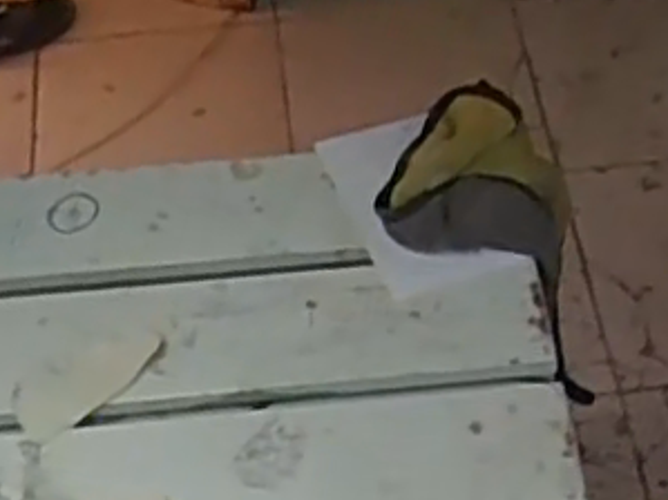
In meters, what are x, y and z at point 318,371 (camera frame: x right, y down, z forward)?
(-0.010, 0.076, 0.786)

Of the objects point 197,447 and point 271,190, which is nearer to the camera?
point 197,447

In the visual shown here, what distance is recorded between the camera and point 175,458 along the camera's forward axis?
746 millimetres

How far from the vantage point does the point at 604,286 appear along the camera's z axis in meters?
1.721

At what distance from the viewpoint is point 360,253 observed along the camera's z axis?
839 millimetres

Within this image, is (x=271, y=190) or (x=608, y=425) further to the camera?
(x=608, y=425)

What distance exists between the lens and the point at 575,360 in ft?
5.435

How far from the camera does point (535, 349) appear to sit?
787 mm

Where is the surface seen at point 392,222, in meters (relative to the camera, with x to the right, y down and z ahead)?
(0.038, -0.018, 0.829)

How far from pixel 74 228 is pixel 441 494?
31.2 centimetres

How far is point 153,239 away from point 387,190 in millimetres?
160

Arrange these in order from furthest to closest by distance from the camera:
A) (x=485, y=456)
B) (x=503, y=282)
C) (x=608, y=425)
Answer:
(x=608, y=425)
(x=503, y=282)
(x=485, y=456)

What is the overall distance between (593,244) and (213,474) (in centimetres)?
112.0

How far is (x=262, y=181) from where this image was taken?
0.873m

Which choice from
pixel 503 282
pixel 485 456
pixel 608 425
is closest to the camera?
pixel 485 456

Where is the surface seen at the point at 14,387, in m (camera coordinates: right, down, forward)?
(-0.192, 0.083, 0.770)

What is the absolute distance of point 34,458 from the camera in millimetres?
753

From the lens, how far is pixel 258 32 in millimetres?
1985

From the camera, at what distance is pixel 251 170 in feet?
2.905

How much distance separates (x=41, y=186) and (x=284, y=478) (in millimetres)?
280

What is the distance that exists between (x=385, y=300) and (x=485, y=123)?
0.148 metres

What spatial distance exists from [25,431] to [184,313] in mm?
125

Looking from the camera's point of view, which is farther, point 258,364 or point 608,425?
point 608,425
